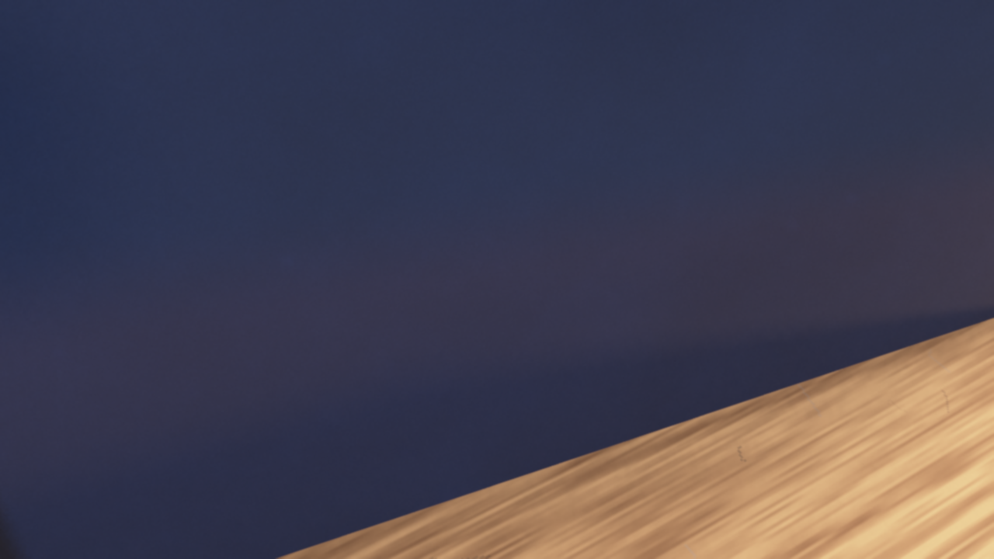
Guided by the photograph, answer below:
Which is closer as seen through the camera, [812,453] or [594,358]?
[594,358]

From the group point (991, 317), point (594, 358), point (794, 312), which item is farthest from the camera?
point (991, 317)

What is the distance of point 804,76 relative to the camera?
0.792 ft

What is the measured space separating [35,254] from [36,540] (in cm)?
7.9

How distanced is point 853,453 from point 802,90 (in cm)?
11.4

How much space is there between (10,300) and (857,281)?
0.212 metres

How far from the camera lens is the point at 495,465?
0.291 meters

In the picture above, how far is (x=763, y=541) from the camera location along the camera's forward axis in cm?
28.7

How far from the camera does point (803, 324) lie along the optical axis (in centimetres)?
30.6

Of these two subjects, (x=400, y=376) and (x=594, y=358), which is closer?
(x=400, y=376)

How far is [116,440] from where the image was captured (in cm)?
23.0

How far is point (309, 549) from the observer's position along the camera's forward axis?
0.922 feet

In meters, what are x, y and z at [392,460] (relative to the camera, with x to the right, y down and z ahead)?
(-0.025, 0.044, 0.272)

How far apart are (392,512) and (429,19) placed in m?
0.140

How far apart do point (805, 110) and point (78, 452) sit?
6.74 inches

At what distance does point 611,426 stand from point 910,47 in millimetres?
121

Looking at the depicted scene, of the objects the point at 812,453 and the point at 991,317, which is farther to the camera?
the point at 991,317

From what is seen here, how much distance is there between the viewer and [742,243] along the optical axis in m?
0.271

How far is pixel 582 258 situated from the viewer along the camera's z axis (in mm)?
251

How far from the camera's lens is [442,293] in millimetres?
240

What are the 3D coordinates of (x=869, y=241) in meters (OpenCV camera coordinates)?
(0.097, -0.010, 0.293)

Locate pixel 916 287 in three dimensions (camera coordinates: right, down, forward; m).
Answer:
(0.119, 0.002, 0.318)

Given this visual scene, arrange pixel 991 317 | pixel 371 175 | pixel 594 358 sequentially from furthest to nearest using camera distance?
pixel 991 317 → pixel 594 358 → pixel 371 175
